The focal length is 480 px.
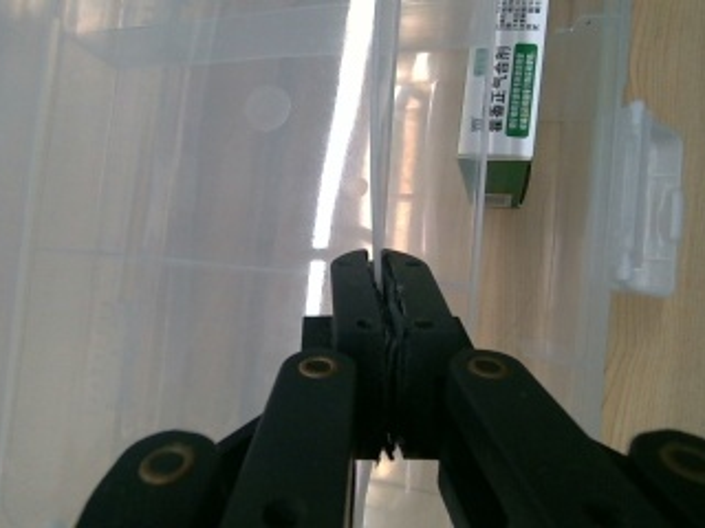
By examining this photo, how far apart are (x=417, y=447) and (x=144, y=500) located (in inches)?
1.78

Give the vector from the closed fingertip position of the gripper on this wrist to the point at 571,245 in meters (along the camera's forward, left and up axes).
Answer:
(0.148, -0.113, 0.017)

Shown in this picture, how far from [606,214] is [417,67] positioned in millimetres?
160

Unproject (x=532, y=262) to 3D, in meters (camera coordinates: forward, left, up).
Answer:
(0.266, -0.098, 0.001)

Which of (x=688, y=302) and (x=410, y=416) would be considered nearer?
(x=410, y=416)

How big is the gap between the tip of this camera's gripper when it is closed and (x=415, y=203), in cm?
17.9

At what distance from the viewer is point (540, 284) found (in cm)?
26.5

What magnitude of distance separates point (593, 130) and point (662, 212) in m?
0.08

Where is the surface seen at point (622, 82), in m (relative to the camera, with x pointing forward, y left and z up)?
(0.260, -0.143, 0.097)

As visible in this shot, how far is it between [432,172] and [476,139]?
0.10m

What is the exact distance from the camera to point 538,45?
18.2 centimetres

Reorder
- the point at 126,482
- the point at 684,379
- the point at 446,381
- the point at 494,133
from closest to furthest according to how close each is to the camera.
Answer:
the point at 126,482 < the point at 446,381 < the point at 494,133 < the point at 684,379

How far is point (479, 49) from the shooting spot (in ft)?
0.61

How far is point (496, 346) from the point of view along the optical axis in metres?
0.27

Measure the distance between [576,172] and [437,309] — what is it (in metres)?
0.21

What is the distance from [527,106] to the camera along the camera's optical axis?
0.18 m

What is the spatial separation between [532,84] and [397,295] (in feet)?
0.42

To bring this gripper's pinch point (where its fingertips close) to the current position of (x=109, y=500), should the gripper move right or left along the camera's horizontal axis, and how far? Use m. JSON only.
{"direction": "left", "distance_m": 0.030}

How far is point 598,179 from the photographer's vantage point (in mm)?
173

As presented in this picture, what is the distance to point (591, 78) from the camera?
0.869 feet

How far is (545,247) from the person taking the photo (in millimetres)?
265

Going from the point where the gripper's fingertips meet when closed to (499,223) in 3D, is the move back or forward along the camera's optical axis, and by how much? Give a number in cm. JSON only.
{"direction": "forward", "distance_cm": 15.9}

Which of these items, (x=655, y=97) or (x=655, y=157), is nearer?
(x=655, y=157)

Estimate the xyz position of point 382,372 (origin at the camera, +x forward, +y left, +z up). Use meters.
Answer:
(0.083, -0.005, -0.019)

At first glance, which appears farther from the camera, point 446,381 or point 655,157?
point 655,157

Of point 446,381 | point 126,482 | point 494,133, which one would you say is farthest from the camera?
point 494,133

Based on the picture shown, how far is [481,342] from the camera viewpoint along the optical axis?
0.886 feet
